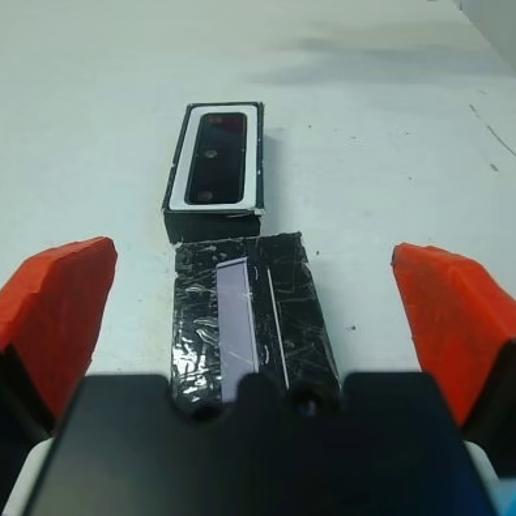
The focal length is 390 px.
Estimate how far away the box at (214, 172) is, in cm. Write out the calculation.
Actual size ≈ 5.0 cm
Edge pixels: (169, 173), (261, 171)
Size in the image = √((261 − 169)² + (173 − 171)²) = 92 px
Depth = focal length × actual size / size in the image = 390 × 5.0 / 92 = 21.2 cm
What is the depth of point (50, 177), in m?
0.257
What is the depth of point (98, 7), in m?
0.491
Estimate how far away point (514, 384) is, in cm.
7.5
